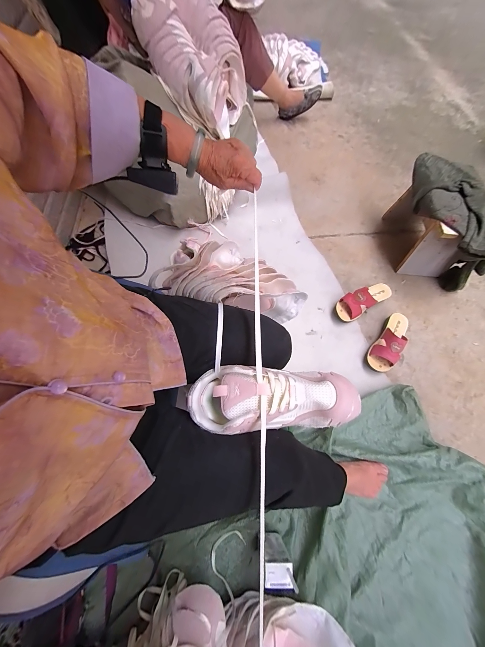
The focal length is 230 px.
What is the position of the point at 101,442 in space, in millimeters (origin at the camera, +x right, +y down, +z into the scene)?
(-130, 109, 211)

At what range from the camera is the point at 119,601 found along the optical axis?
1.691 ft

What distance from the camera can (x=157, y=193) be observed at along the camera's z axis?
2.585ft

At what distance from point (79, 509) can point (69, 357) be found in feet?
0.66

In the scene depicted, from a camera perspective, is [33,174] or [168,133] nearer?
[33,174]

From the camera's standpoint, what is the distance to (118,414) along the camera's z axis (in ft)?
0.69

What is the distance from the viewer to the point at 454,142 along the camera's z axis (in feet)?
4.02

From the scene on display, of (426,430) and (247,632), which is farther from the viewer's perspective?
(426,430)

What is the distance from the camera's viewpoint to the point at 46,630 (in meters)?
0.50

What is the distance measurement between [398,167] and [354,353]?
1056mm

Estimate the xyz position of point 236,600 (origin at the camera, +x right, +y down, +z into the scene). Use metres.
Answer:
(-0.014, 0.604, 0.500)

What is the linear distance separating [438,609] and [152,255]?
51.03 inches

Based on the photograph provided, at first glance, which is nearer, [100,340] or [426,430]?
[100,340]

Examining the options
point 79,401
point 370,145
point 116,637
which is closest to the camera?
point 79,401

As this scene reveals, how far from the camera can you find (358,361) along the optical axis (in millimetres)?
735

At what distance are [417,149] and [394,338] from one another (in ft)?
3.80

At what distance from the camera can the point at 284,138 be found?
124.7 cm

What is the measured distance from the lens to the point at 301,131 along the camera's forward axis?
1.21 meters

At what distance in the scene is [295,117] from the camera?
4.038 feet

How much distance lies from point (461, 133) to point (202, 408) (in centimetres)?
194.5

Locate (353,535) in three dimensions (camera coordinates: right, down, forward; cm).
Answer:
(27.8, 53.4, 57.6)

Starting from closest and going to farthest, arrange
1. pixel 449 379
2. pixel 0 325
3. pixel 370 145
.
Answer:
pixel 0 325 < pixel 449 379 < pixel 370 145

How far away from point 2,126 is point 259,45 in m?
1.32
